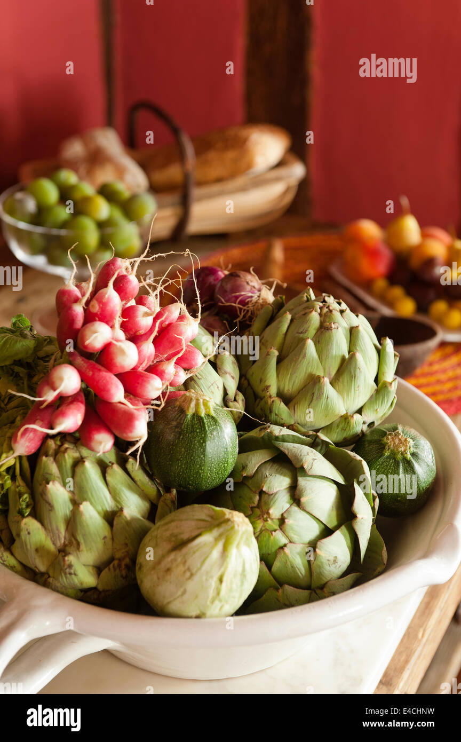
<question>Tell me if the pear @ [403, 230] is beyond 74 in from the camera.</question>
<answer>no</answer>
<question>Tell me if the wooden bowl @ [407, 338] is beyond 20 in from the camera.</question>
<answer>yes</answer>
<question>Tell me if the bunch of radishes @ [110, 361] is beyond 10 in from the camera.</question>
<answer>yes</answer>
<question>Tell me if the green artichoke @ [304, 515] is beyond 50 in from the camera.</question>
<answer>no</answer>
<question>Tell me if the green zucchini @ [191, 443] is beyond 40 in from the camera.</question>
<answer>no</answer>
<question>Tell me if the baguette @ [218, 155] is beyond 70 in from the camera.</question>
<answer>no</answer>
